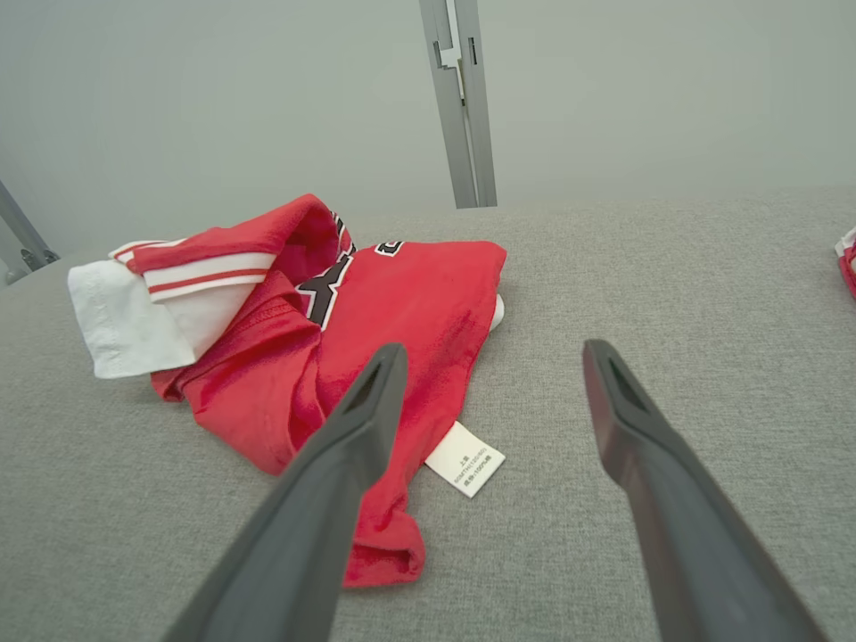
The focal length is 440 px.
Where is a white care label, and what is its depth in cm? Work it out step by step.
Pixel: (464, 460)
Opposite edges: (441, 441), (489, 478)
Span in pixels = sqrt((489 - 441)^2 + (478 - 441)^2) = 61 px
Real span ≈ 3.0 cm
Depth = focal length * real span / span in pixels = 440 * 3.0 / 61 = 21.6 cm
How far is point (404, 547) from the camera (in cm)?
16.8
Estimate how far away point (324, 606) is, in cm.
6.1
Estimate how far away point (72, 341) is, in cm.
34.1
